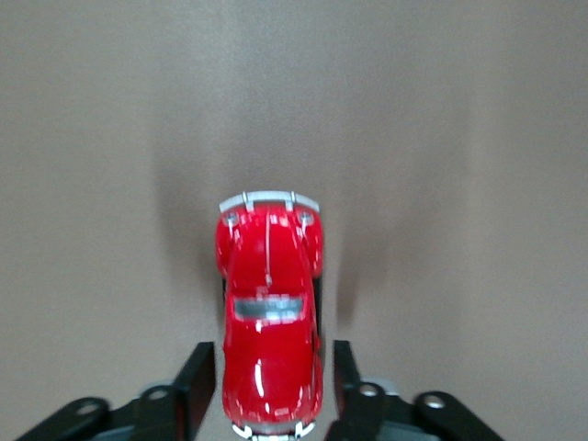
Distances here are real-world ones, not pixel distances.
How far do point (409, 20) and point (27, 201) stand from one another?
0.610 ft

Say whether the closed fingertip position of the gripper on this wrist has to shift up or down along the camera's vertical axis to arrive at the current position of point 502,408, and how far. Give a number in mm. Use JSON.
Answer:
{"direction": "down", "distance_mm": 31}

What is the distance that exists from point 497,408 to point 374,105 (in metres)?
0.161

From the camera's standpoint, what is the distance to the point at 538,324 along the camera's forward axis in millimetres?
172

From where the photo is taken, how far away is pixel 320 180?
160mm

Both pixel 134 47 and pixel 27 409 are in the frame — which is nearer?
pixel 134 47

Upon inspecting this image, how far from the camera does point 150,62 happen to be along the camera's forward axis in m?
0.151

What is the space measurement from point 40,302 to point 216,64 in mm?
135

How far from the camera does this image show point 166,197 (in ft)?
0.523

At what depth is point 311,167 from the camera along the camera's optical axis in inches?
6.26

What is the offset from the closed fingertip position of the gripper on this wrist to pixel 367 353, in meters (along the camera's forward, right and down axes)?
(0.008, 0.044, 0.000)

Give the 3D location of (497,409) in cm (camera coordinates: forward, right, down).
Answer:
(17.8, 10.1, 9.3)

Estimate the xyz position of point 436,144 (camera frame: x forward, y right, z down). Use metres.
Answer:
(0.159, 0.063, -0.036)

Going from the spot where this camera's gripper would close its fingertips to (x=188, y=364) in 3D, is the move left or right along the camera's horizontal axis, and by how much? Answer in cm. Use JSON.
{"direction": "left", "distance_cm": 3.2}

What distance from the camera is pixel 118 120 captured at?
15.4 cm

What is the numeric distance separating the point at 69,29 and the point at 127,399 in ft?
0.556

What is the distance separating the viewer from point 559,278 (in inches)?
6.67

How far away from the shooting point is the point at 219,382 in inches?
6.81

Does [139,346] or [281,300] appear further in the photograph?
[139,346]

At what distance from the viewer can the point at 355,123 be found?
0.516 feet

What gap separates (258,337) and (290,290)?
21mm

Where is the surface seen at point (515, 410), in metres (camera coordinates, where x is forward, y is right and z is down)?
(0.178, 0.111, 0.094)

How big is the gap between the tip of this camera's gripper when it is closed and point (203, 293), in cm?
4.5

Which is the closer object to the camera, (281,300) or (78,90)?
(281,300)

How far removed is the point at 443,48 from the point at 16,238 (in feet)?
0.682
